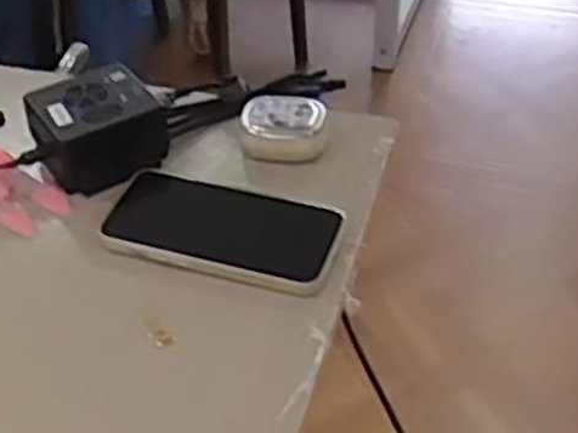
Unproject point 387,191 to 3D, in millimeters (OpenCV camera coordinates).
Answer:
(198, -51, 1786)

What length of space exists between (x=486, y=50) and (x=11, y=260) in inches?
78.67

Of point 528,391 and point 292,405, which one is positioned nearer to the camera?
point 292,405

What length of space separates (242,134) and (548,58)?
1.819 meters

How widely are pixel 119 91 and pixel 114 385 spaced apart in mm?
212

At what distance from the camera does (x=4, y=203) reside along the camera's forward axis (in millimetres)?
570

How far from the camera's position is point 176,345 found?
1.618ft

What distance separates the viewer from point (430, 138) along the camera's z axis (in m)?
1.993

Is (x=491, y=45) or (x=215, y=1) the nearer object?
(x=215, y=1)

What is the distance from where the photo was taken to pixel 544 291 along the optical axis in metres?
1.579

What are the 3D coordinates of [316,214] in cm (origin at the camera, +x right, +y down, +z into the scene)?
(1.7, -0.2, 56.6)

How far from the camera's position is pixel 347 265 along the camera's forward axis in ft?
1.767

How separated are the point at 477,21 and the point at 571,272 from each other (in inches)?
43.99

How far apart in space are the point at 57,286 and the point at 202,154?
0.506 ft

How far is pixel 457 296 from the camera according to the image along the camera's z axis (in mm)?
1555

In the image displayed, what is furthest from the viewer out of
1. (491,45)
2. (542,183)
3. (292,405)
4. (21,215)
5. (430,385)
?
(491,45)

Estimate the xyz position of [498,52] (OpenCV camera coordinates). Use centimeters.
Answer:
(54.7, -42.9, 233.9)

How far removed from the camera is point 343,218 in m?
0.557

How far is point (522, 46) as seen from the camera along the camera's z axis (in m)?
2.362

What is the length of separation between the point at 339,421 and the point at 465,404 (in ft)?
0.709

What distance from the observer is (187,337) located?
1.628 ft

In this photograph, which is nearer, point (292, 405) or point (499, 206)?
point (292, 405)

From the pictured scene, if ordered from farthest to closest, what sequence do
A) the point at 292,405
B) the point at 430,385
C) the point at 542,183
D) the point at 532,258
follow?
the point at 542,183, the point at 532,258, the point at 430,385, the point at 292,405
